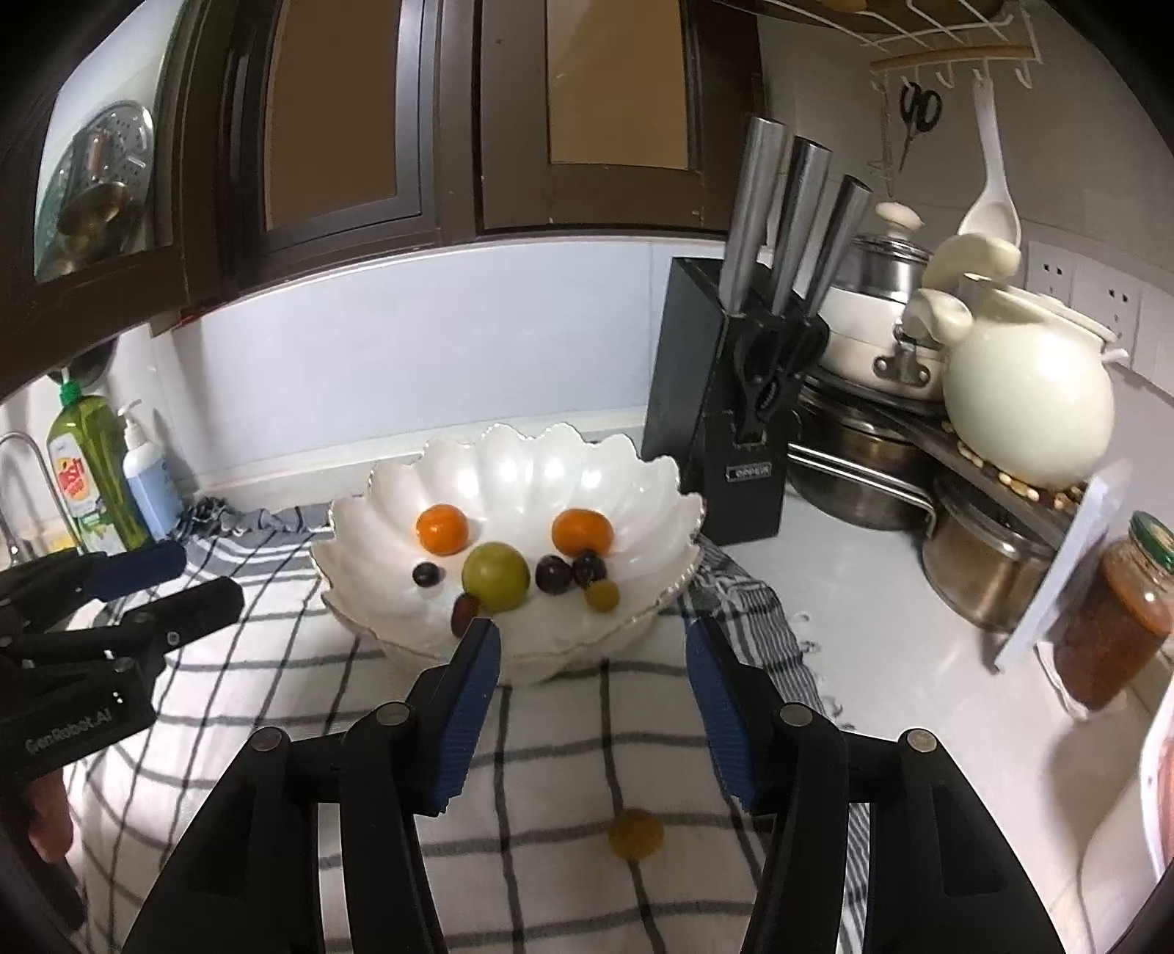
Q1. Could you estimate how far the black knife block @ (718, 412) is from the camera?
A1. Approximately 33.0 centimetres.

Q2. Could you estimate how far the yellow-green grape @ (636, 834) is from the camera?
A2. Approximately 16.6 centimetres.

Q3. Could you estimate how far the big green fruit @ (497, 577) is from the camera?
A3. Approximately 29.3 centimetres.

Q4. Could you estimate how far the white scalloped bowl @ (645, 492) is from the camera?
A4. Approximately 37.5 centimetres.

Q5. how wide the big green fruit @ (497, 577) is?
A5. Approximately 4.7 centimetres.

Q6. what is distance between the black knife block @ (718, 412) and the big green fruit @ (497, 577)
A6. They're about 20.2 centimetres apart.

